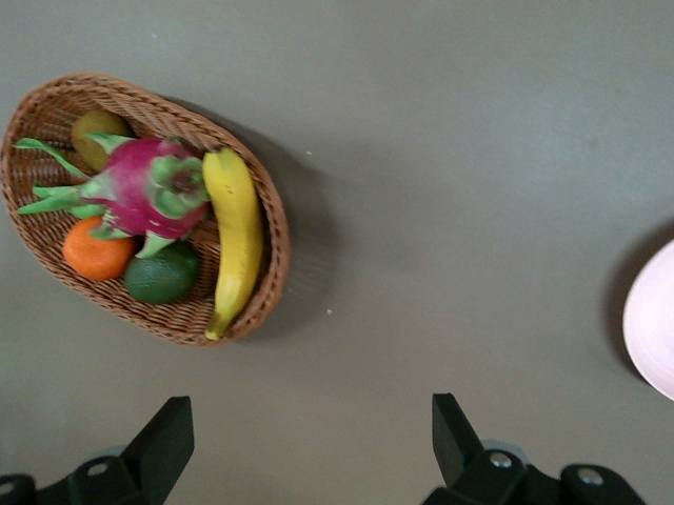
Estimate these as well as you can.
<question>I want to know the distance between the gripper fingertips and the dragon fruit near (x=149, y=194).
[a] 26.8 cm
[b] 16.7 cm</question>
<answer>a</answer>
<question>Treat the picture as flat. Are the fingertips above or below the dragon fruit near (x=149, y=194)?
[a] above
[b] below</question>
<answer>b</answer>
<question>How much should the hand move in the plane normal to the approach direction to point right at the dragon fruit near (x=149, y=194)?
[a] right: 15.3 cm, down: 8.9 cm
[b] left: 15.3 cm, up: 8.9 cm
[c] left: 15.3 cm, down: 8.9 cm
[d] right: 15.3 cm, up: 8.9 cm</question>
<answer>b</answer>
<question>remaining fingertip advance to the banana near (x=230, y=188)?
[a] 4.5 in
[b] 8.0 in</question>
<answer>b</answer>
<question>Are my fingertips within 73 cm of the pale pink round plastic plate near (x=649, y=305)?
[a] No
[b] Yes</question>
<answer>b</answer>
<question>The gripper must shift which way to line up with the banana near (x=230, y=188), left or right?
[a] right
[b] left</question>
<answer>b</answer>
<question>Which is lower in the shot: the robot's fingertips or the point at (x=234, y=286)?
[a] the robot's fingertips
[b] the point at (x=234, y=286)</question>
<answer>a</answer>
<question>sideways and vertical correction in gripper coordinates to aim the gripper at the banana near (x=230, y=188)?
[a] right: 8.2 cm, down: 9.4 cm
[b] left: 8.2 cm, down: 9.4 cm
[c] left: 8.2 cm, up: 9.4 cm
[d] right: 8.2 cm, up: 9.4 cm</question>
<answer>c</answer>
